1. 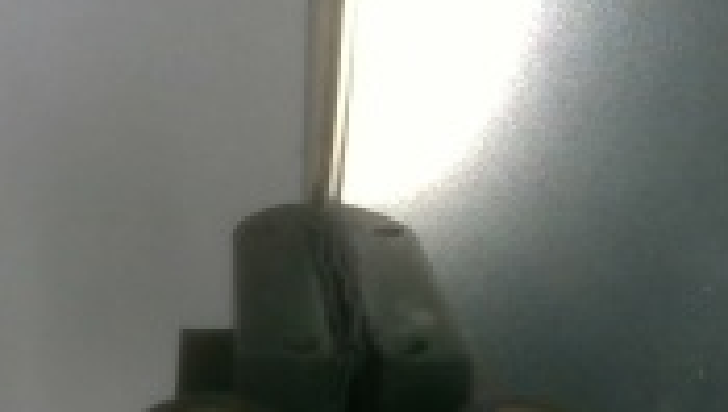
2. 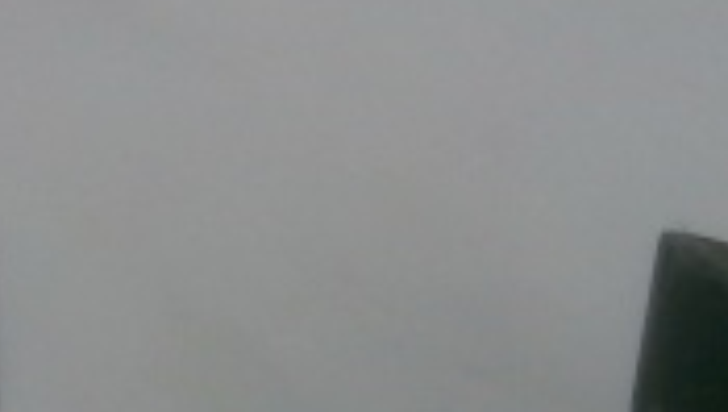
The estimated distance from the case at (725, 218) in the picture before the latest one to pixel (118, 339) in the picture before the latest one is 11.8 cm.
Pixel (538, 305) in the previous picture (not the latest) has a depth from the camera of 12.1 cm.
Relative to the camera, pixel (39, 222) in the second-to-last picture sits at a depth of 18.7 cm.
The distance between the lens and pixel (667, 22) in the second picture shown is 33.2 cm.
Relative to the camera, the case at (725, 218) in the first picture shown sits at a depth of 12.8 cm.
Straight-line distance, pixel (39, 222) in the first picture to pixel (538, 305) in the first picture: 11.3 cm.
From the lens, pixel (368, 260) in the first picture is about 9.0 cm away.
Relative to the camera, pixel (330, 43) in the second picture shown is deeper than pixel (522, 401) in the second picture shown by 8.3 cm.
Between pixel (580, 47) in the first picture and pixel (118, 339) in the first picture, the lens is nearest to pixel (580, 47) in the first picture.
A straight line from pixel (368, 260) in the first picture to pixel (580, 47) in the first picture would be 4.0 cm long.
